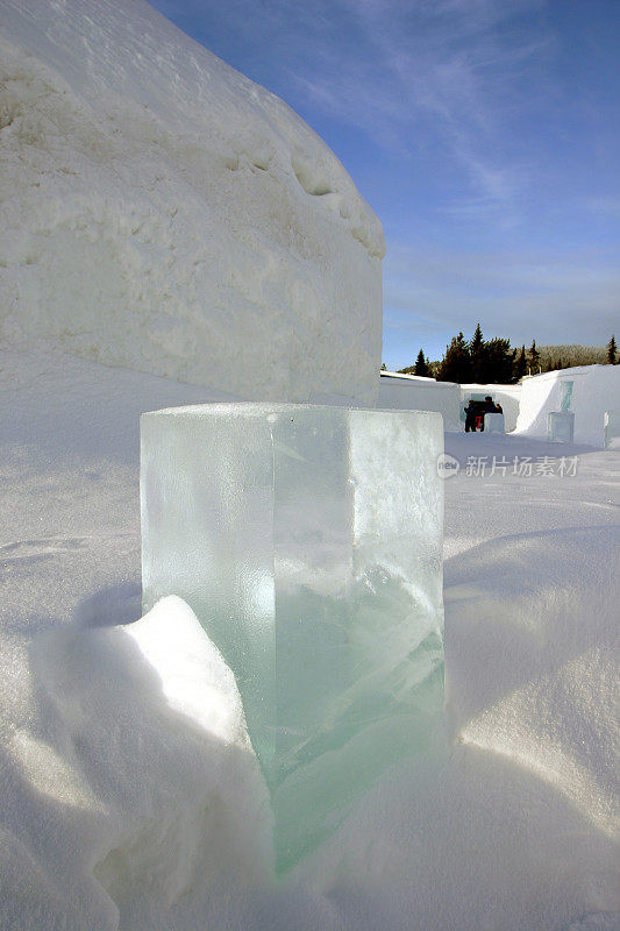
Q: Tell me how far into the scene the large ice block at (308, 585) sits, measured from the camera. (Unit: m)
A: Around 1.34 metres
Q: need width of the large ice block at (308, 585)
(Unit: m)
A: Around 0.60 metres
